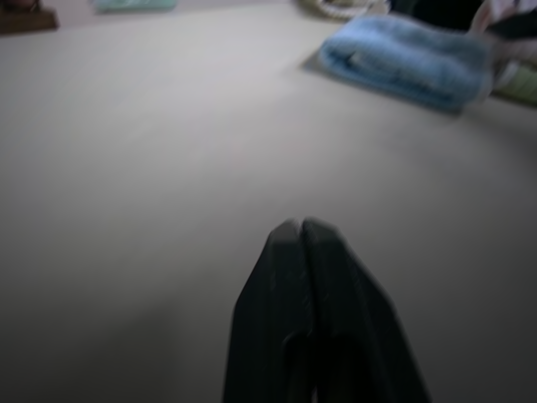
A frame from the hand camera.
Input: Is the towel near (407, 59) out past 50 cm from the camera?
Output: No.
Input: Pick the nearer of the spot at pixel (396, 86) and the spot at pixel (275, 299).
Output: The spot at pixel (275, 299).
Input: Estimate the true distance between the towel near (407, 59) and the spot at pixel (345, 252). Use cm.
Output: Approx. 31.7 cm.
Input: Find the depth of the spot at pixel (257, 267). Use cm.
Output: Approx. 7.3 cm.
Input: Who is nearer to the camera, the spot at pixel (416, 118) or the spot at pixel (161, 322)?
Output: The spot at pixel (161, 322).
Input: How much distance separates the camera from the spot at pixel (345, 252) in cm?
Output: Approx. 7.5 cm.
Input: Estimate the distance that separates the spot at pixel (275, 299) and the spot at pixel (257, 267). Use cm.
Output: Approx. 1.1 cm.
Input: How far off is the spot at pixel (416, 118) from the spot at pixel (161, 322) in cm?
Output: Approx. 28.7 cm.
